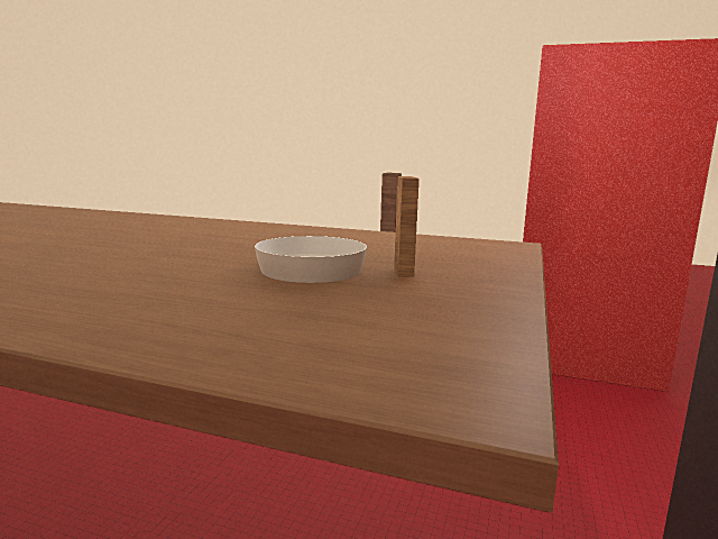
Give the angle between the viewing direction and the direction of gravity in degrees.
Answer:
77
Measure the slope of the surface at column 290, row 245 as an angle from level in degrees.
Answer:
78
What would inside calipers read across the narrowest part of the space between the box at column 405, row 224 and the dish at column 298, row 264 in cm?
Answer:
3.4
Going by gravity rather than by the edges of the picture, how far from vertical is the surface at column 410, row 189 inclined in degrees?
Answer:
0
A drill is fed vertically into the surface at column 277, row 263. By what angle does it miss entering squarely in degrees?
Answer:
79
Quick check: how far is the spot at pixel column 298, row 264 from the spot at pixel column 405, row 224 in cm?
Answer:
12.8
